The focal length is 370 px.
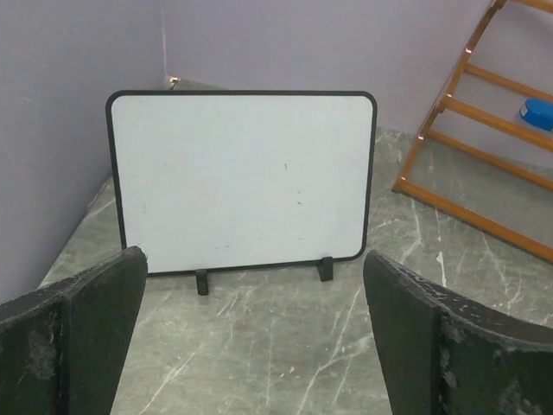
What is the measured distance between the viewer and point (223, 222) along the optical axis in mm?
439

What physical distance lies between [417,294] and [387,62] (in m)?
0.636

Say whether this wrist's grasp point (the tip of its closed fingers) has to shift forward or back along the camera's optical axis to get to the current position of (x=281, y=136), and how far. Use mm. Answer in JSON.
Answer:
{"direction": "forward", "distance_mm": 273}

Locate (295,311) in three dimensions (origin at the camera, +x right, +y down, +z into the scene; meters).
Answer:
(0.024, 0.129, 0.463)

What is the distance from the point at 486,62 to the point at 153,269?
0.618 m

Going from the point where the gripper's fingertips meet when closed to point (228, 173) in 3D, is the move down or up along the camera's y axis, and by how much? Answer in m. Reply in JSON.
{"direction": "up", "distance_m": 0.057}

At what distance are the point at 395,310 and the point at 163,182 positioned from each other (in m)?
0.345

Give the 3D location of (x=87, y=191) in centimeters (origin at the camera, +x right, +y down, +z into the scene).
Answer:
(-27.2, -2.3, 52.9)

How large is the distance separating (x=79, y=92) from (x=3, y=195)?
0.164 m

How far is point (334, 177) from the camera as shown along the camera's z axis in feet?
1.477

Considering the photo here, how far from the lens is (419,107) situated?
0.697 m

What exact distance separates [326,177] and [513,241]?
34.2 cm

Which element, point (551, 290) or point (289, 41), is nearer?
point (551, 290)

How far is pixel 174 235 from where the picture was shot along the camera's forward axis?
43.1 cm

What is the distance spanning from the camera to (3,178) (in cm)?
36.9

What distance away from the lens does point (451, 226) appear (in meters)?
0.594

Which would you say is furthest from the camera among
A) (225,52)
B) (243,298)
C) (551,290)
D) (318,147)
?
(225,52)

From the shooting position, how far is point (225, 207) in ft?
1.423

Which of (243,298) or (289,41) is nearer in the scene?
(243,298)

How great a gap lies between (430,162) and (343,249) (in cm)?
31.2

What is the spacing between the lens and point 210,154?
16.23 inches

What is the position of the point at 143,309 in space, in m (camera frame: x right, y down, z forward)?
(-0.158, 0.120, 0.435)

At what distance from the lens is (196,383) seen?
1.290ft

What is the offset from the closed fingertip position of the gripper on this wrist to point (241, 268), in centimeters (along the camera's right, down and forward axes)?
(-3.5, 5.7, 31.3)

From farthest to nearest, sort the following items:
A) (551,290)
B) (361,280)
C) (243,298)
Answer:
1. (551,290)
2. (361,280)
3. (243,298)

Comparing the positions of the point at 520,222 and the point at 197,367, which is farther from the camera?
the point at 520,222

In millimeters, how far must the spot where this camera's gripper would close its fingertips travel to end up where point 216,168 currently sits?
282
